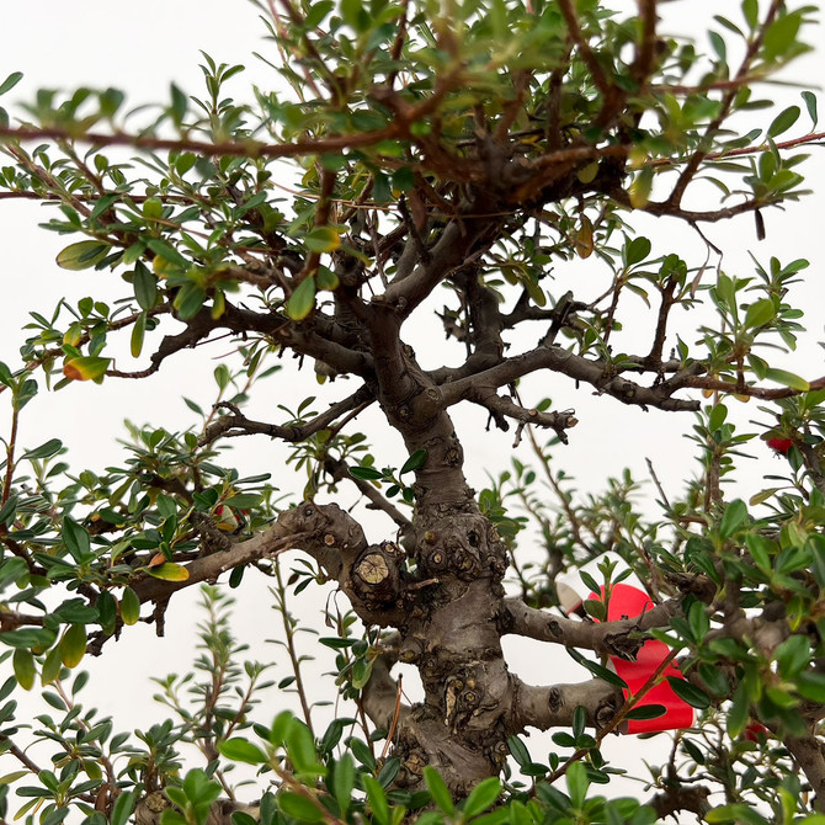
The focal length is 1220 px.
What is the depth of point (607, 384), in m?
0.393
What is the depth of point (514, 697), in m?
0.407
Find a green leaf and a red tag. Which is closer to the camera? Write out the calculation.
Green leaf: at (344, 782), depth ≈ 28.3 cm
Red tag: at (647, 666), depth ≈ 38.6 cm
Compare the depths: 28.3 < 38.6
Closer: green leaf
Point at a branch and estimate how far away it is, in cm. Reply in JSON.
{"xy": [573, 371], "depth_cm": 40.7}
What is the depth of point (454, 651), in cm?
40.8
